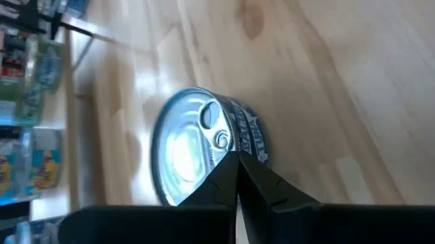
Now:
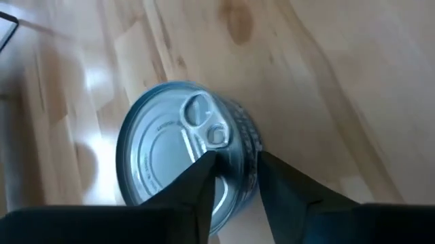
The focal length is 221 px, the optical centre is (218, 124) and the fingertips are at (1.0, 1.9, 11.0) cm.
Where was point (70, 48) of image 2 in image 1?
[126, 54]
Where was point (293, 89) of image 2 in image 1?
[297, 79]
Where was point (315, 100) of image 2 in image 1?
[316, 89]
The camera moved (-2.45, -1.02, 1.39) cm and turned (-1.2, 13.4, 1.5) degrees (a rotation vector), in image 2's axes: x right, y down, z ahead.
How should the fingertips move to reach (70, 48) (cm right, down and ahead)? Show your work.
Match in image 1: (126, 54)
Lens distortion: small
Corrected for the turn = (126, 54) rotated by (1.2, -13.4, -1.5) degrees = (54, 42)
Disparity in x = 54 - 70 = -16 px
Pixels from centre = 54 - 218 = -164 px
Depth = (focal length * move right - pixels from centre * move ahead) / disparity = (221 * (-2.45) - (-164) * 1.39) / (-16) = (-541.45 - (-227.96)) / (-16) = -313.49 / (-16) = 19.6 cm
Right of the camera ≈ -13.4 cm
Down from the camera ≈ -6.8 cm
From the fingertips = (right, down, depth) - fingertips = (-13.4, -6.8, 19.6) - (1.0, 1.9, 11.0) = (-14.4, -8.7, 8.6) cm
Between the fingers? no
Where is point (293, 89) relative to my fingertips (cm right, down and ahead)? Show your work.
Match in image 1: (297, 79)
Lens distortion: small
Corrected for the turn = (297, 79) rotated by (1.2, -13.4, -1.5) degrees = (241, 75)
Disparity in x = 241 - 293 = -52 px
Pixels from centre = 241 - 218 = 23 px
Depth = (focal length * move right - pixels from centre * move ahead) / disparity = (221 * (-2.45) - 23 * 1.39) / (-52) = (-541.45 - 31.97) / (-52) = -573.42 / (-52) = 11.0 cm
Right of the camera = (x - centre x) * depth / focal length = (293 - 218) * 11.0 / 221 = 3.7 cm
Down from the camera = (y - centre y) * depth / focal length = (89 - 124) * 11.0 / 221 = -1.7 cm
From the fingertips = (right, down, depth) - fingertips = (3.7, -1.7, 11.0) - (1.0, 1.9, 11.0) = (2.7, -3.6, 0.0) cm
Between the fingers? no
